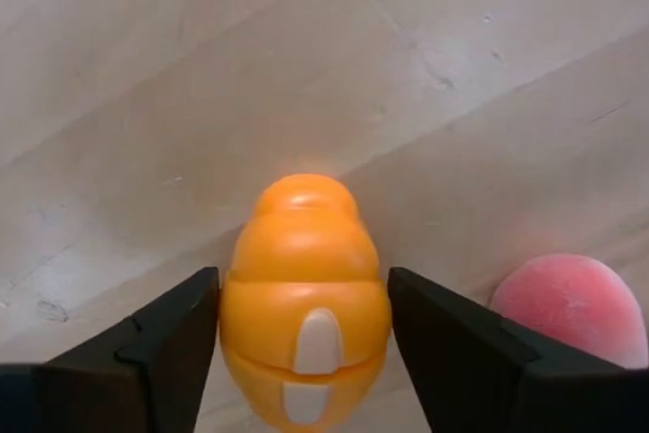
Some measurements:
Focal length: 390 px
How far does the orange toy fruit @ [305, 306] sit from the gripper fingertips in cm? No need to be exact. 3 cm, roughly.
